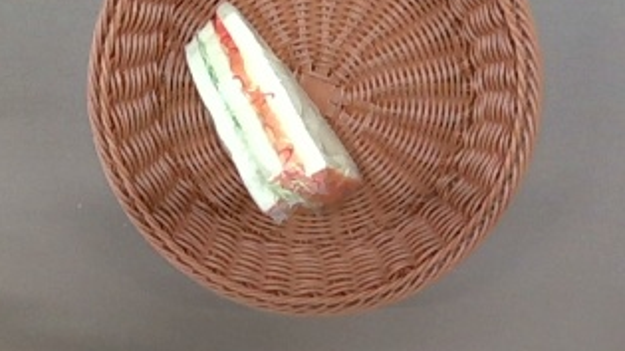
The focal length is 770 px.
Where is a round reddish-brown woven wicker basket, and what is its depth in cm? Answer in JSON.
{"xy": [441, 20], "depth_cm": 52.1}
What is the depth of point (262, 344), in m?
0.608
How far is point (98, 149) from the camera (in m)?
0.510
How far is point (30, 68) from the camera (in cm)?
54.6
